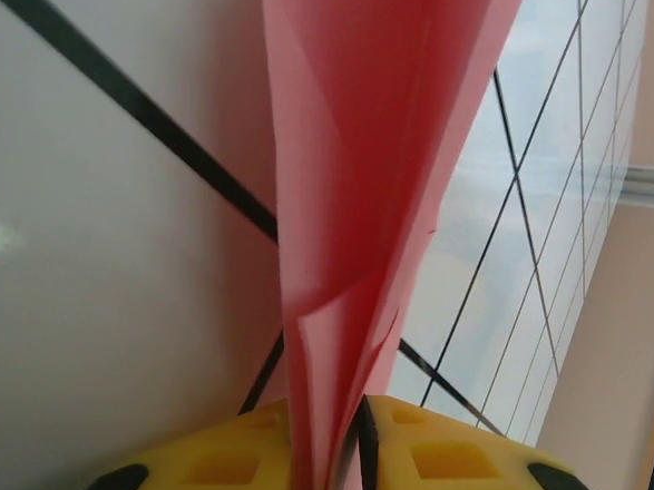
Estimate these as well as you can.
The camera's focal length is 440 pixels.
From where the picture was taken, the point at (x=145, y=348) is about 7.0 cm away.
The scene depth at the point at (x=107, y=428) is 6.8 cm.
Of the paper at (x=381, y=153) and the point at (x=565, y=22), the more distant from the viewpoint is the point at (x=565, y=22).
From the look of it, the point at (x=154, y=147) is 6.5 cm from the camera.
Measured from the camera, the point at (x=261, y=286) is 8.8 cm away.
